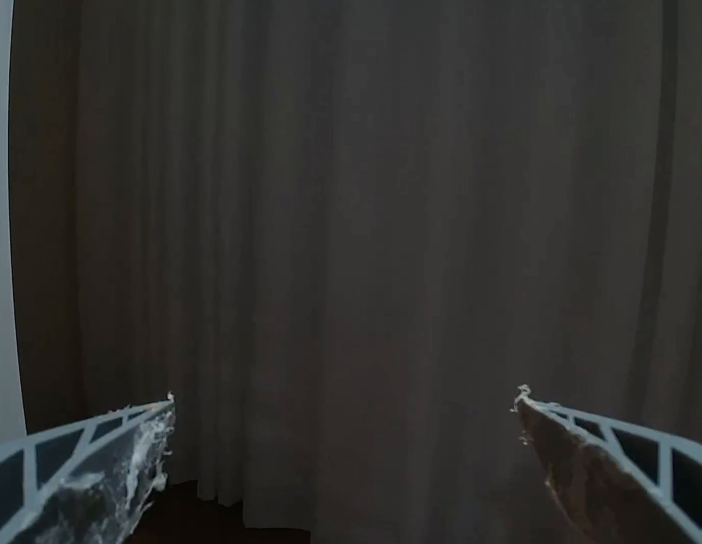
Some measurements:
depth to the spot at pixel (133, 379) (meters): 1.62
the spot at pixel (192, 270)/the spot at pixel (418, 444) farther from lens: spot at pixel (192, 270)
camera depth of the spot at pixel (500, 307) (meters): 1.05
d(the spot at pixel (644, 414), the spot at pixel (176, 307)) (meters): 1.24
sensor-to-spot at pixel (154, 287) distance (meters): 1.52
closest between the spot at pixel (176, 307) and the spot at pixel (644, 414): spot at pixel (644, 414)
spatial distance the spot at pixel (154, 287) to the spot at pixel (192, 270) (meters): 0.16
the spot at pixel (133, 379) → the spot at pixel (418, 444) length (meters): 1.02
